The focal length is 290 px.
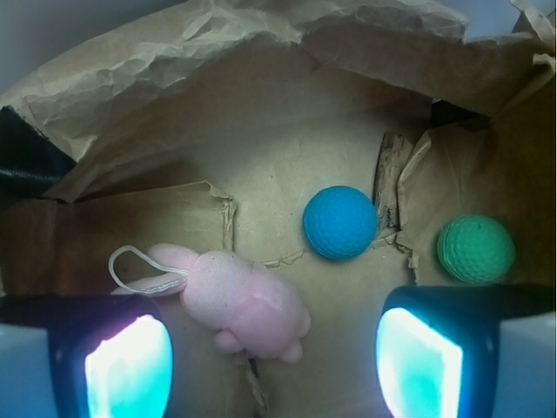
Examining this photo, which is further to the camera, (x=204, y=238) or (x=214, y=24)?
(x=204, y=238)

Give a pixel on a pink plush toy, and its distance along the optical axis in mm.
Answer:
(244, 300), 133 mm

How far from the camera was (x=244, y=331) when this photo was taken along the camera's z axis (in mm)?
133

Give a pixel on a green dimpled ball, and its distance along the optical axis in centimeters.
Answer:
(476, 249), 15.2 centimeters

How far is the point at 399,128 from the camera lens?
186 mm

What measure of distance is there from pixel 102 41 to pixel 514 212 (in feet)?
0.741

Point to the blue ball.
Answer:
[339,223]

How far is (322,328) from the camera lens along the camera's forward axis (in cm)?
17.4

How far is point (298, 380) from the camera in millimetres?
169

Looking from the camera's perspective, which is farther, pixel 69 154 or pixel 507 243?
pixel 507 243

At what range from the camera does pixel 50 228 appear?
5.56 inches

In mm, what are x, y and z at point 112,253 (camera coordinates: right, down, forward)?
(-88, 24, 164)

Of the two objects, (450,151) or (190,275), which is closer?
(190,275)

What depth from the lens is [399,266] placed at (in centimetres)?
18.1

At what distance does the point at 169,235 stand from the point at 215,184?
0.042m

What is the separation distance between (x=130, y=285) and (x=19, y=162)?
0.239 ft

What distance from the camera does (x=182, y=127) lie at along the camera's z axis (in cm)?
16.4

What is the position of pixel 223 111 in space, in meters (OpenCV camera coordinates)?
(-0.024, -0.059, 0.165)

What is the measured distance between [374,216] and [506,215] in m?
0.095

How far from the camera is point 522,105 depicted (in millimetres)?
109
